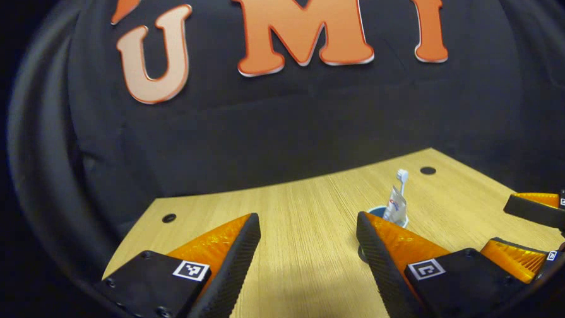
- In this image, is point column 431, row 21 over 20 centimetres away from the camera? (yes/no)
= yes
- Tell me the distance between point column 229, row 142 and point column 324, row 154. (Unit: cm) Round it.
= 26
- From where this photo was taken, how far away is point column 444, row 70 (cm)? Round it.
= 42
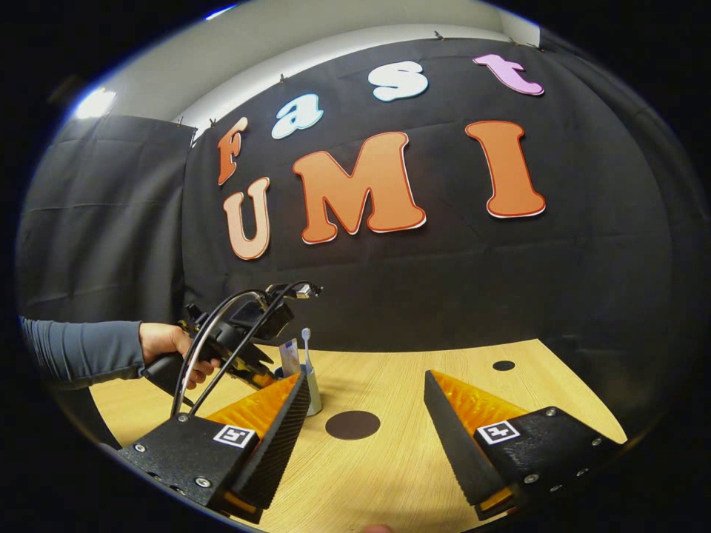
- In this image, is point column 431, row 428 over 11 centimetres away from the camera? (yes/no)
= yes
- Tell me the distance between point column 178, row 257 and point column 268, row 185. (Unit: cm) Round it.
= 61
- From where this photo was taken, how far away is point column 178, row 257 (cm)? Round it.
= 88
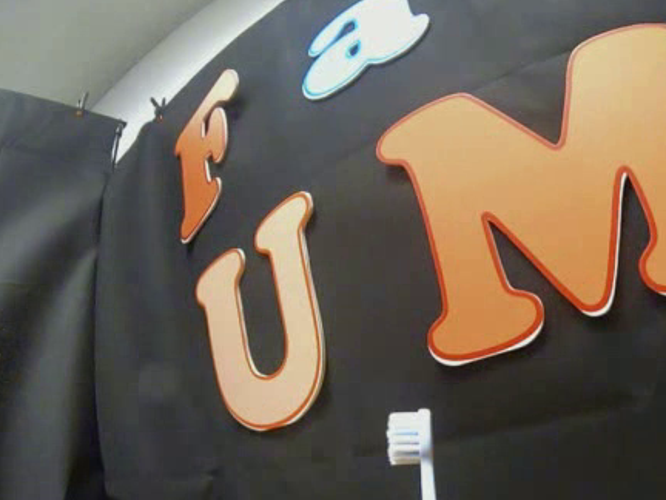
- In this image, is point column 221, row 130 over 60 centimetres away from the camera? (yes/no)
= yes
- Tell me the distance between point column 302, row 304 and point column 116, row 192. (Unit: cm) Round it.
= 74
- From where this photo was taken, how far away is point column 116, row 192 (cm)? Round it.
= 110
